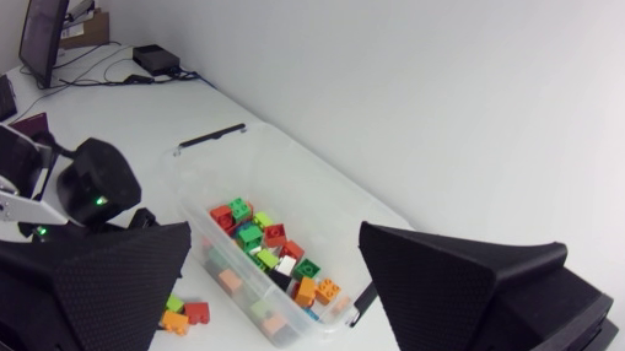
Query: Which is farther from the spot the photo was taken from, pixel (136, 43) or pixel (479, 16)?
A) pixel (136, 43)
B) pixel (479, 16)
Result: A
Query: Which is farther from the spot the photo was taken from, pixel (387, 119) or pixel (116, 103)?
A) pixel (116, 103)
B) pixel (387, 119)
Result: A
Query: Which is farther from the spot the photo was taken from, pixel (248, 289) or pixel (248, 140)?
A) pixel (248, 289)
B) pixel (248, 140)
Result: B
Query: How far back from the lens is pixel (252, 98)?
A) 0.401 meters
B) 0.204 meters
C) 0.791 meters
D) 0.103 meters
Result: C
